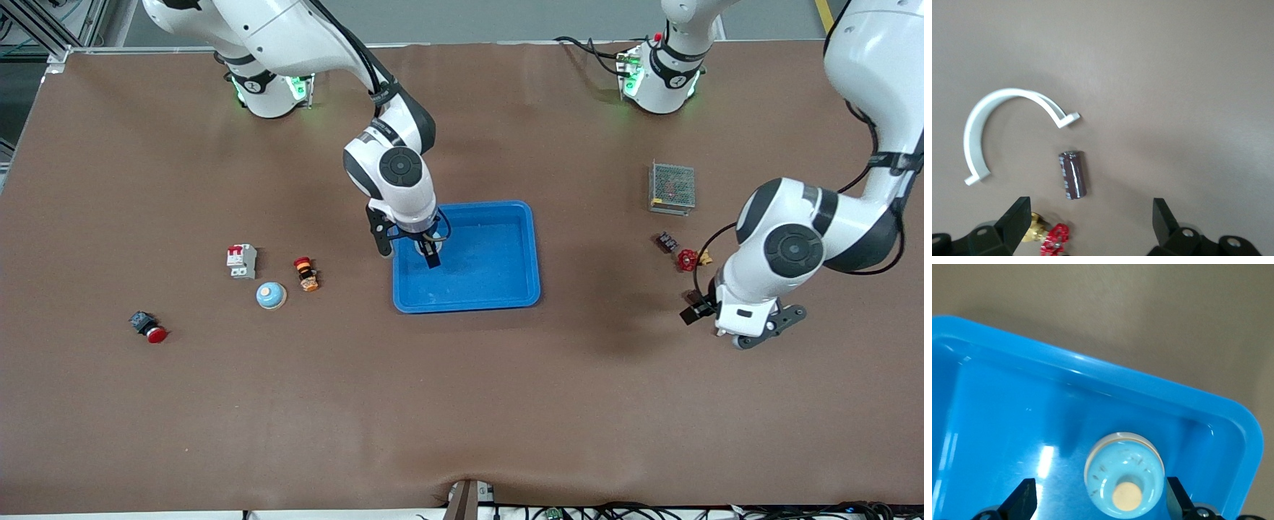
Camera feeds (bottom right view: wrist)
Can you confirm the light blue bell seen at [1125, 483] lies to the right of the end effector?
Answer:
yes
